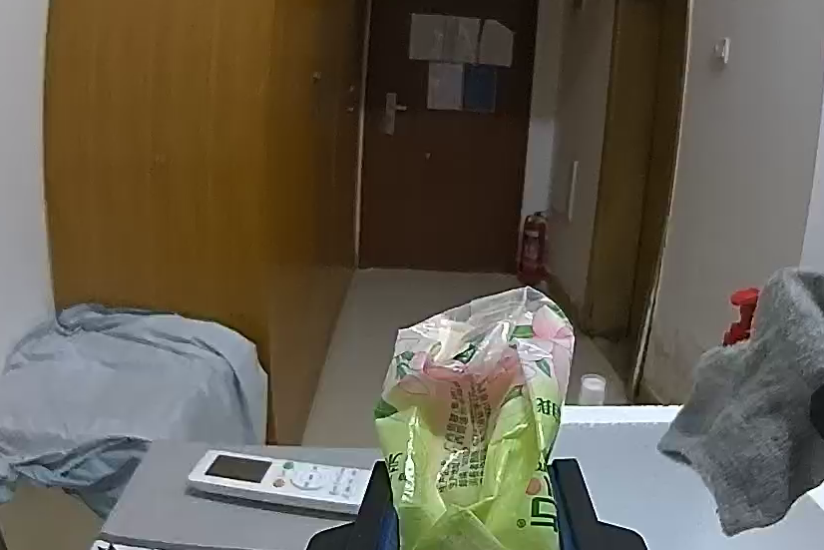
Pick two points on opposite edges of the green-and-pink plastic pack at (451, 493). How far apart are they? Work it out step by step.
Real size ≈ 2.9 cm
Edges: (392, 492), (551, 495)
Size in pixels = √((551 - 392)² + (495 - 492)²) = 159 px
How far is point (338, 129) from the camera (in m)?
2.554
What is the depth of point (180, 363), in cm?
117.2
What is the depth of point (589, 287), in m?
3.004
